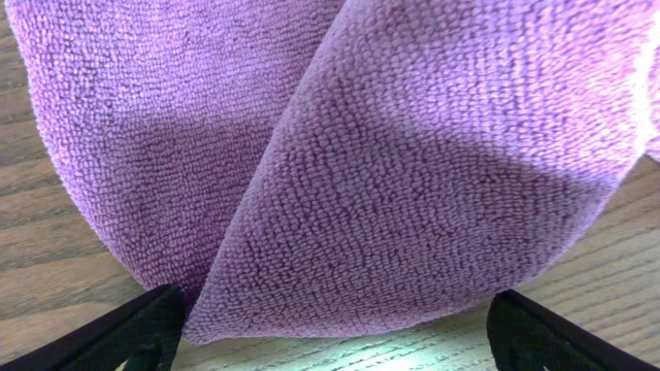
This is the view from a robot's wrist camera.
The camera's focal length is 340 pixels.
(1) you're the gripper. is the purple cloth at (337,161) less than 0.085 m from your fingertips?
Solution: Yes
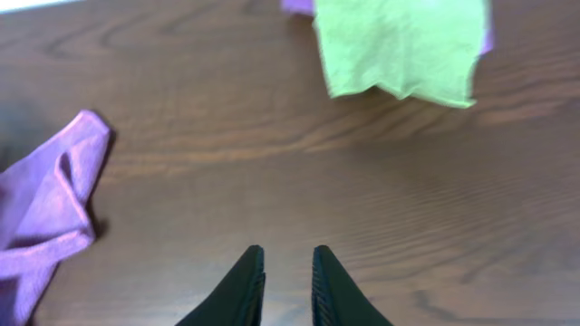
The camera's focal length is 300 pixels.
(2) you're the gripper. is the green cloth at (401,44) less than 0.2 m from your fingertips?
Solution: No
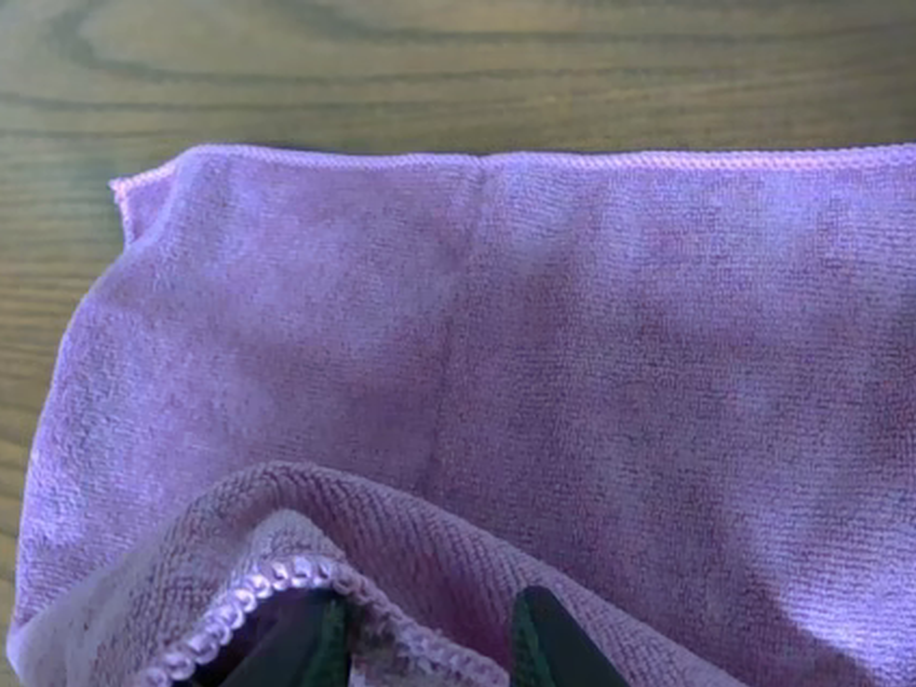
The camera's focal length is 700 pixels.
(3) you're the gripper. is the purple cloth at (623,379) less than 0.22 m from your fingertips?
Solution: Yes
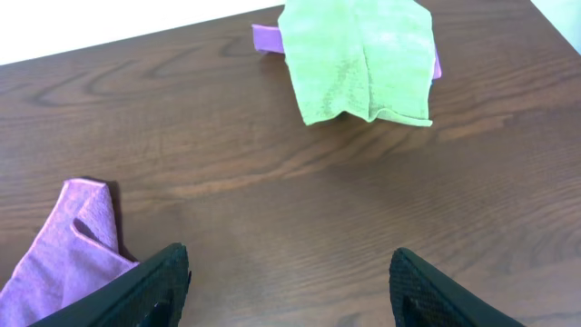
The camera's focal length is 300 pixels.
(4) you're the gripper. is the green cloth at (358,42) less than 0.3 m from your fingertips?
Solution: No
